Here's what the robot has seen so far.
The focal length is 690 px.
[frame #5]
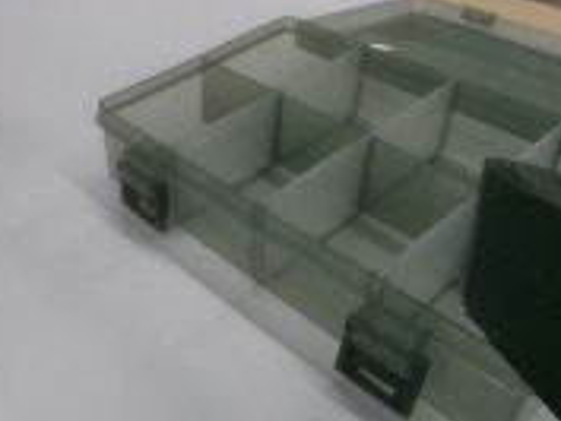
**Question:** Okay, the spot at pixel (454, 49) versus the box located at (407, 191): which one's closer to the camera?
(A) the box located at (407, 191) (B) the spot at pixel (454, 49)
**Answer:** (A) the box located at (407, 191)

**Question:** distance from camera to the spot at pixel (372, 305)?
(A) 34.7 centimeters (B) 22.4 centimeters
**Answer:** (B) 22.4 centimeters

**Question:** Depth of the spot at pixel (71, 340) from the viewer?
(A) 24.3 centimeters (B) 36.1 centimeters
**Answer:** (A) 24.3 centimeters

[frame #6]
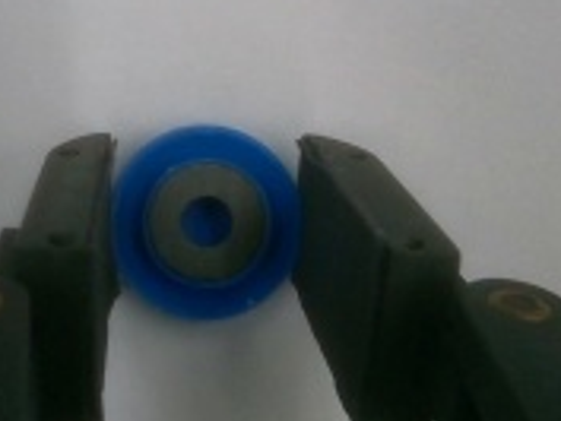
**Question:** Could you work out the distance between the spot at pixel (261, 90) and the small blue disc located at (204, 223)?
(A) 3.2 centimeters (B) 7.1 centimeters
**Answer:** (A) 3.2 centimeters

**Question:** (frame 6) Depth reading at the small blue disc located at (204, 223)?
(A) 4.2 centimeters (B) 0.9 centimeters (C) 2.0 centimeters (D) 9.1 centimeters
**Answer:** (D) 9.1 centimeters

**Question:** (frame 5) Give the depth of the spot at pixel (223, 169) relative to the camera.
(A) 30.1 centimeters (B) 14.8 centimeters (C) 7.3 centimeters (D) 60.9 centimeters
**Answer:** (A) 30.1 centimeters

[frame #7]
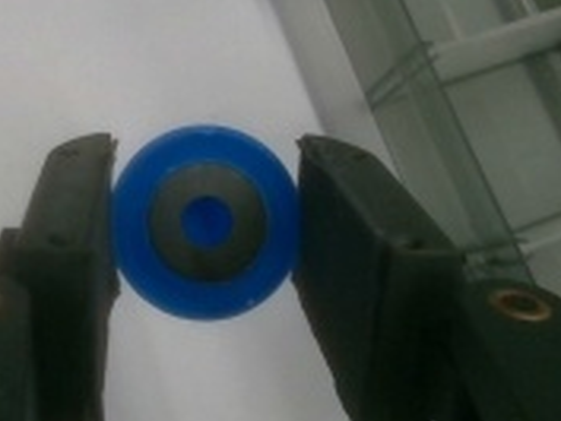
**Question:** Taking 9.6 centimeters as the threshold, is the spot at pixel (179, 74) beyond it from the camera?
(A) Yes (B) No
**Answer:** (A) Yes

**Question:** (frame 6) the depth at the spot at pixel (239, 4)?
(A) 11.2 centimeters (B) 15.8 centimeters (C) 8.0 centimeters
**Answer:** (A) 11.2 centimeters

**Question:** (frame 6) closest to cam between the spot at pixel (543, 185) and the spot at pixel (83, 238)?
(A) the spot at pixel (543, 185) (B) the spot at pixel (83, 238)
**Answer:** (B) the spot at pixel (83, 238)

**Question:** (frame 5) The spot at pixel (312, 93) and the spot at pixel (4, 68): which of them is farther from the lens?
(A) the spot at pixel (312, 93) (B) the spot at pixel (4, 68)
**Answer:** (B) the spot at pixel (4, 68)

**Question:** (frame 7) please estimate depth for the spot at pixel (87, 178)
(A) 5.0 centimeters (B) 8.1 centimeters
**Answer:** (B) 8.1 centimeters

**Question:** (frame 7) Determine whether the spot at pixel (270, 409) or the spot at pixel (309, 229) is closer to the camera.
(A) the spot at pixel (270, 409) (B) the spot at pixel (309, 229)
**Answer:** (B) the spot at pixel (309, 229)

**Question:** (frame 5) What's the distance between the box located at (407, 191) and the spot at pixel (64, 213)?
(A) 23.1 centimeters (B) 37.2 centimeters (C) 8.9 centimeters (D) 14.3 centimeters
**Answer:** (D) 14.3 centimeters

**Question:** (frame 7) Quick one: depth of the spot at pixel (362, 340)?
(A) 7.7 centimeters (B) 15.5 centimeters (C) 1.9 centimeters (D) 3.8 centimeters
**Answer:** (A) 7.7 centimeters

